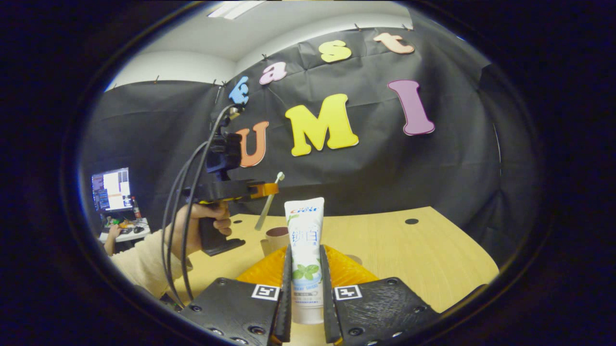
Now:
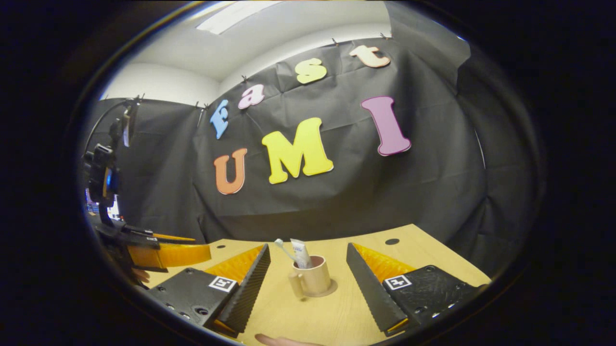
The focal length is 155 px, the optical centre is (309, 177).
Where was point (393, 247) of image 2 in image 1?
[412, 226]
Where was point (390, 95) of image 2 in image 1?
[416, 80]
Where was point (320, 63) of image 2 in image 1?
[344, 45]
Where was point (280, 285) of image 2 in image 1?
hidden
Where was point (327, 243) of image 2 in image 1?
[347, 220]
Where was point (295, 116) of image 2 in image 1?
[320, 91]
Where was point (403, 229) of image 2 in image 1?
[422, 210]
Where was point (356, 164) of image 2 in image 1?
[381, 140]
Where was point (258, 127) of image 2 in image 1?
[281, 101]
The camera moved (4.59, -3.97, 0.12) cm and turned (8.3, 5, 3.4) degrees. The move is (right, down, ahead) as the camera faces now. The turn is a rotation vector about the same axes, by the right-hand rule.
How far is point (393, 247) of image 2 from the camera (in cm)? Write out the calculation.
Same point in image 1: (412, 226)
Lens distortion: too large to triangulate
Estimated depth ~ 40.6 cm
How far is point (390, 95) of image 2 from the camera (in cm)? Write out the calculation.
Same point in image 1: (416, 80)
Lens distortion: too large to triangulate
Estimated depth ~ 55.1 cm
